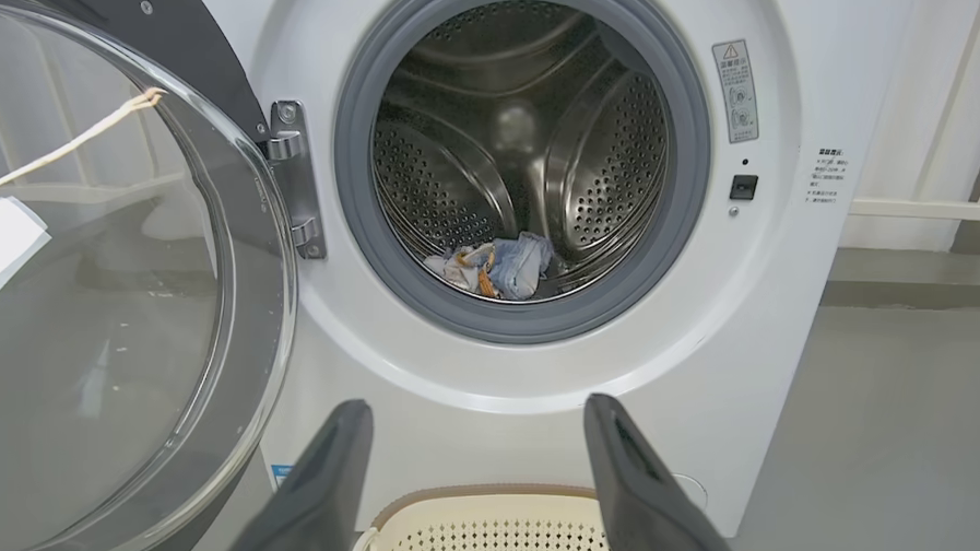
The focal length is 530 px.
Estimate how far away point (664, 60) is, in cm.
41.5
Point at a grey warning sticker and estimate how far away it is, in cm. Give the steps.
Position in the image: (738, 90)
Edge pixels: (728, 42), (747, 140)
Size in the image = sqrt((747 - 728)^2 + (140 - 42)^2) = 100 px
Real size ≈ 7.9 cm
Depth = focal length * real size / size in the image = 530 * 7.9 / 100 = 41.9 cm
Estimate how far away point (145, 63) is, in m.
0.265
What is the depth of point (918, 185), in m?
1.296
